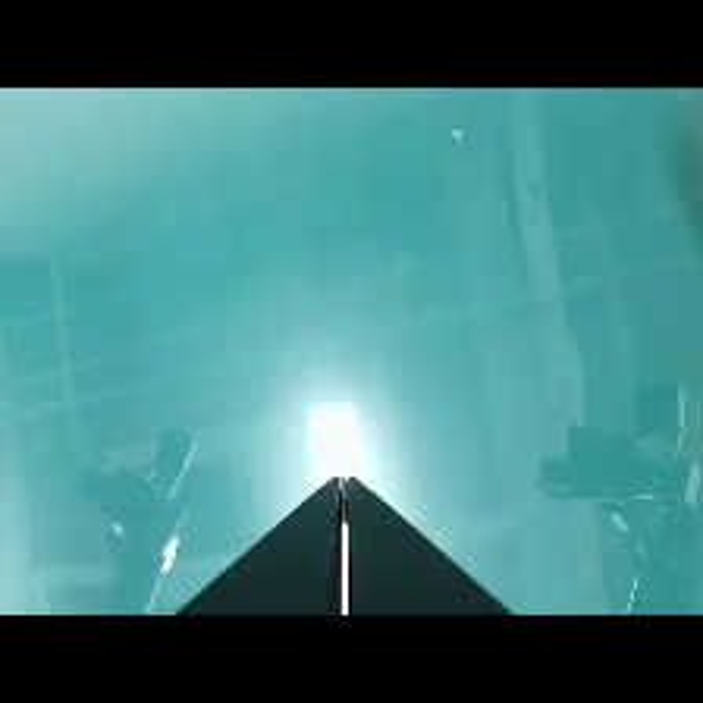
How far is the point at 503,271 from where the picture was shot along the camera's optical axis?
0.410m

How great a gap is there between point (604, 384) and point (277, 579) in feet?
1.053

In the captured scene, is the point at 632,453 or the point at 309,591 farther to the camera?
the point at 632,453

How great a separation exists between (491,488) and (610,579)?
7.6cm

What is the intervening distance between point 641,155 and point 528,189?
58 millimetres

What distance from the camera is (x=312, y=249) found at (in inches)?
17.93

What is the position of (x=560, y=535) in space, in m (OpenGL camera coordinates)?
(0.139, -0.079, -0.393)

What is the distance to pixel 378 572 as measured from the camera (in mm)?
116

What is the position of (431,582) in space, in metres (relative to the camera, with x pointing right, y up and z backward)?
(0.020, -0.030, -0.111)

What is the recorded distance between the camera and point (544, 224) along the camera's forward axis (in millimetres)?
402

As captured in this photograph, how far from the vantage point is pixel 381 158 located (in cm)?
43.9

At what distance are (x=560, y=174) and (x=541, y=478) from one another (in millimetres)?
169

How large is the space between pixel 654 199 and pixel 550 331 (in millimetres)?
85

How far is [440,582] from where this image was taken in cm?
11.1

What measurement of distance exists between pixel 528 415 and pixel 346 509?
0.280 m

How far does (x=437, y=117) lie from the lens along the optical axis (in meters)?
0.427

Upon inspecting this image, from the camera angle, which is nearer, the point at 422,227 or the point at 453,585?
the point at 453,585

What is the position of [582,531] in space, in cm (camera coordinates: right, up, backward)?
(14.9, -7.6, -38.8)

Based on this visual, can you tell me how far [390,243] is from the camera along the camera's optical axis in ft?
1.430

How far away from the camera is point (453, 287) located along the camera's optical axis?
420 millimetres

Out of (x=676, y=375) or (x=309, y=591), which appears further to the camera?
(x=676, y=375)
